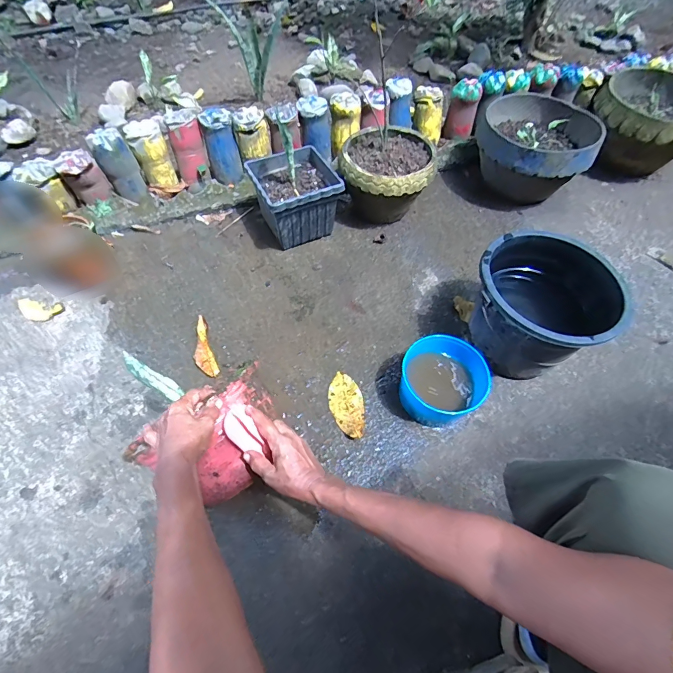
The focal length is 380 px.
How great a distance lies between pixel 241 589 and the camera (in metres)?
0.62

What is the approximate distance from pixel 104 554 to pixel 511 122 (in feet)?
4.88

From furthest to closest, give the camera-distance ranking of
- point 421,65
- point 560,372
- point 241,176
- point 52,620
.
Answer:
point 421,65, point 241,176, point 560,372, point 52,620

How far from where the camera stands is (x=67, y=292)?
100.6 cm

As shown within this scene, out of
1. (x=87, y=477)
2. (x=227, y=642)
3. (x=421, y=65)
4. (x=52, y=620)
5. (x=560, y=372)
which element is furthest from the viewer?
(x=421, y=65)

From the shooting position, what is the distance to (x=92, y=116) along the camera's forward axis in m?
1.42

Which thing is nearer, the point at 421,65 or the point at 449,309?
the point at 449,309

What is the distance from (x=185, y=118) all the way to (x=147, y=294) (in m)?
0.50

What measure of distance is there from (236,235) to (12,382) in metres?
0.61

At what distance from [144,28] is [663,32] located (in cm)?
261.2

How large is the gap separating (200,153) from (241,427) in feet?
2.92

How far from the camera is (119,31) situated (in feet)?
5.94

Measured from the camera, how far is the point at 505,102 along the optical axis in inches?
44.67

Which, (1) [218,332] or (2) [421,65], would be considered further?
(2) [421,65]

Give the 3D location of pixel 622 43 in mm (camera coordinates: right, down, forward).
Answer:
(1438, -1476, 1902)

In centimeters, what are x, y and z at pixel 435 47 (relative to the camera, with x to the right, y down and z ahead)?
(45.7, -133.6, 174.9)

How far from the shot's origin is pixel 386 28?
1.98m

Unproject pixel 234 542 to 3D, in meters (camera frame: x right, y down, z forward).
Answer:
(-0.174, 0.353, 0.648)

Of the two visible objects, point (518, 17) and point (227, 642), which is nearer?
point (227, 642)

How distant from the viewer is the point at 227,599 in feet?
0.97

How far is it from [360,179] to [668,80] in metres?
1.04

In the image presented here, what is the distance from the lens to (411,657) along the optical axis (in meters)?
0.57

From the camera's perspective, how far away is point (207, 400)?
532mm
